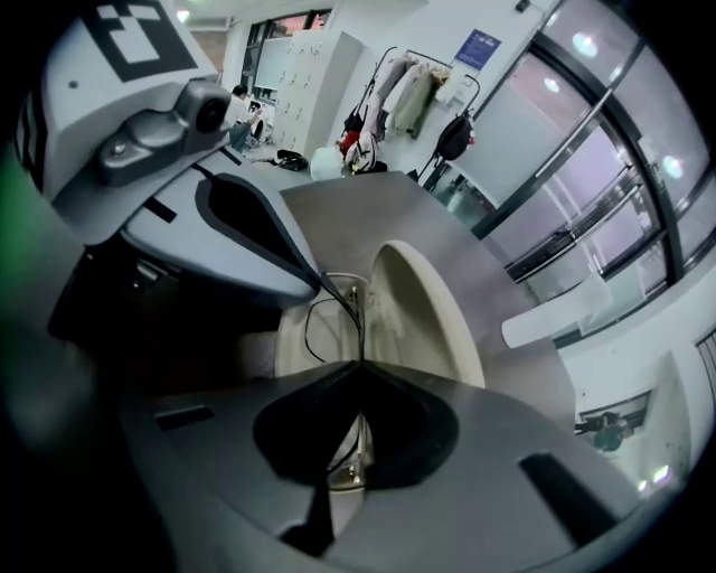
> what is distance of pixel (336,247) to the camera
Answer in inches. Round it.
about 8 inches
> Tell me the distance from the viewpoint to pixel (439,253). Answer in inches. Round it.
about 11 inches
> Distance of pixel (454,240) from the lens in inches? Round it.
about 14 inches
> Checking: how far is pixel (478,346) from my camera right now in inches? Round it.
about 8 inches
